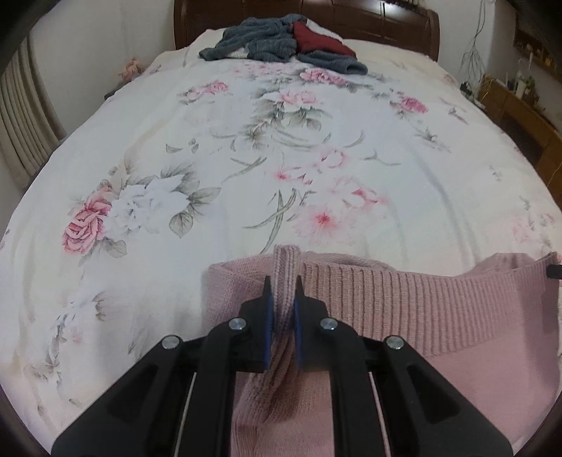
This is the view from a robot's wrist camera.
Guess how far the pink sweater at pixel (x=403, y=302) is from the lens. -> about 140 mm
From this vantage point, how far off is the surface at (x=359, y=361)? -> about 55 mm
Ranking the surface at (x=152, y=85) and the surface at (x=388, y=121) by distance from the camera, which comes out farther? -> the surface at (x=152, y=85)
